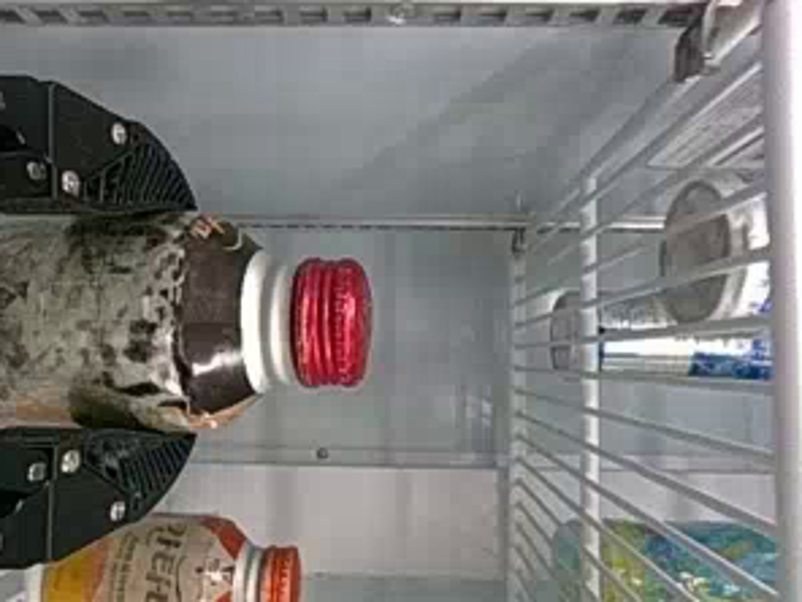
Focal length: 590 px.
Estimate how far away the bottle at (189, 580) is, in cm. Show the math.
Actual size ≈ 12.9 cm
Endpoints: (44, 580), (299, 580)
Size in the image = 299 - 44 = 255 px
Distance = focal length × actual size / size in the image = 590 × 12.9 / 255 = 29.8 cm
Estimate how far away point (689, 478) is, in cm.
45.5
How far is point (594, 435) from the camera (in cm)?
28.6
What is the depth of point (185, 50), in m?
0.205
